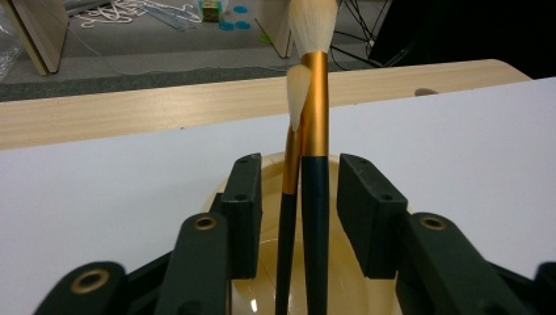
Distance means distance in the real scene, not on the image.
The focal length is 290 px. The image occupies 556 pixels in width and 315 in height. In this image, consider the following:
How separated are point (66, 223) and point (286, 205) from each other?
0.183 metres

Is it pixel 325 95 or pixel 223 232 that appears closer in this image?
pixel 223 232

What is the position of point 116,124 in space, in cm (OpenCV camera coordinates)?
(-17.2, -3.6, 30.1)

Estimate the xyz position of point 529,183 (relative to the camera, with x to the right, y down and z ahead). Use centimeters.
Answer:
(26.7, 2.7, 30.1)

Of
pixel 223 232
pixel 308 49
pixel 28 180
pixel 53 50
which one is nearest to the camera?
pixel 223 232

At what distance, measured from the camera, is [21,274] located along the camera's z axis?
0.584 feet

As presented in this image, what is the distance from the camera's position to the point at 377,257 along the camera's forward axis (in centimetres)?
7.8

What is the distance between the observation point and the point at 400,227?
0.241 feet

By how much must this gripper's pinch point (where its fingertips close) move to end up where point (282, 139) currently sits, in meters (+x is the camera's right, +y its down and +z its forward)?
(-0.005, -0.026, 0.175)

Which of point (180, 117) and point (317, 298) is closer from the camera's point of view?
point (317, 298)

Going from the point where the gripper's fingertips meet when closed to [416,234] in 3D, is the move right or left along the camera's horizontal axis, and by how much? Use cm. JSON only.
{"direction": "right", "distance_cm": 2.2}

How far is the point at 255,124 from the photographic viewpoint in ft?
0.989

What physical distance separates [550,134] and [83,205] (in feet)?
1.737

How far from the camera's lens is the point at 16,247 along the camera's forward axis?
7.42 inches

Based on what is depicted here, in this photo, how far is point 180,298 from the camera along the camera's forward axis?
48mm

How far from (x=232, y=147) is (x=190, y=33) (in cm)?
177.4

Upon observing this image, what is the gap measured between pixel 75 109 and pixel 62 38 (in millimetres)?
1617

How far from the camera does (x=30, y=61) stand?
139.7 centimetres

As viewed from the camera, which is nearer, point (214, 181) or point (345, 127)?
point (214, 181)

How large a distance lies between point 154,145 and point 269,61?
5.028 feet

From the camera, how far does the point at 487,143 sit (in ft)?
1.101

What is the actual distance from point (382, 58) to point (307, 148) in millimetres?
1543

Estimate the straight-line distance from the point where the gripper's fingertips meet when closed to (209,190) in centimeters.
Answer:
14.1

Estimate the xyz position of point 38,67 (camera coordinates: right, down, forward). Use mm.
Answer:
(-1106, -416, 1304)

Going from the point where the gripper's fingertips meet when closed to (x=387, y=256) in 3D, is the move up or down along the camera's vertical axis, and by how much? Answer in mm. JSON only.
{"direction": "down", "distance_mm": 20}

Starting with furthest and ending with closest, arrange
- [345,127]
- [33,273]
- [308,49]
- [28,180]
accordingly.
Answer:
[345,127] → [28,180] → [33,273] → [308,49]

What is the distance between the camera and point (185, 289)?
0.050 metres
